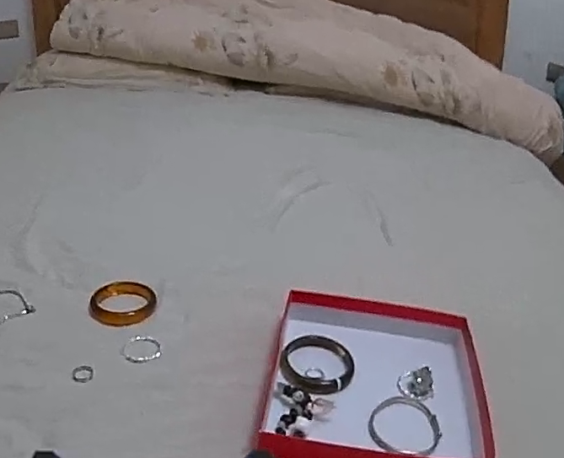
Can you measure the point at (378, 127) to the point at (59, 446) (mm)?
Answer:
1156 millimeters.
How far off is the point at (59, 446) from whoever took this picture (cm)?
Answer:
37.1 centimeters.
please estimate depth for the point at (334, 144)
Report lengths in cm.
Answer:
116.0 centimeters.
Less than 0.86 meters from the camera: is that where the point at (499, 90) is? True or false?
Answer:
False.
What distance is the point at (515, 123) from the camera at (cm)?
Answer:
141.8 centimeters.
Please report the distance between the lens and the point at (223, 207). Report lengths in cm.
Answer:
80.7 centimeters.
